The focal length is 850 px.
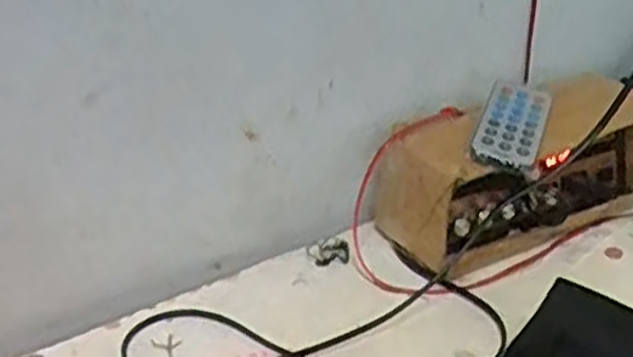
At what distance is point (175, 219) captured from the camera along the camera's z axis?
512 mm

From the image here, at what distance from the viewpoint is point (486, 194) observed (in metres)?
0.551

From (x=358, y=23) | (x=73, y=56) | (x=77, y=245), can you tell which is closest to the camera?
(x=73, y=56)

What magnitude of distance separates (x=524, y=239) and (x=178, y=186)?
8.80 inches

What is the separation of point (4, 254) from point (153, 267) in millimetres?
91

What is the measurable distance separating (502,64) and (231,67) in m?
0.215

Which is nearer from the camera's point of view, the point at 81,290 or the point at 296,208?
the point at 81,290

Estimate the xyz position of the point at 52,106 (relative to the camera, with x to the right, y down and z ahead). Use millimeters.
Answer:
(-136, -37, 440)

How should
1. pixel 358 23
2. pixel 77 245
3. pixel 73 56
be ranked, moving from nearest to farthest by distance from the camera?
pixel 73 56 < pixel 77 245 < pixel 358 23

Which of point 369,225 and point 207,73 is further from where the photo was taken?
point 369,225

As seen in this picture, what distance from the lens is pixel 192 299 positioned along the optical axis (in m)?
0.526

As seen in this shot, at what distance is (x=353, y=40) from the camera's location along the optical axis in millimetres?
538

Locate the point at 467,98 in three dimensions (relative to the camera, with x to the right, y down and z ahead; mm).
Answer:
(108, -57, 606)

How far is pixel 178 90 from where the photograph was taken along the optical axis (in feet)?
1.587

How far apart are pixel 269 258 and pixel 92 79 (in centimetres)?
17.2

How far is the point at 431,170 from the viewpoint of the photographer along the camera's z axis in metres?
0.520

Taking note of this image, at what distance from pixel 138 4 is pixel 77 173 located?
0.098 m

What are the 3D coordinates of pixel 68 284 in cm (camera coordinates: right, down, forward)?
(-14.3, 6.1, 49.0)

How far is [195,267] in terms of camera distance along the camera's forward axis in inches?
20.98

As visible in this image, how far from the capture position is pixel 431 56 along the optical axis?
0.576 meters

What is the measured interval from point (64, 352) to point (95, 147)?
11.7 centimetres

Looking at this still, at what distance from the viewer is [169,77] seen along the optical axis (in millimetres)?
476

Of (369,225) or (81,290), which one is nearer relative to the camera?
(81,290)
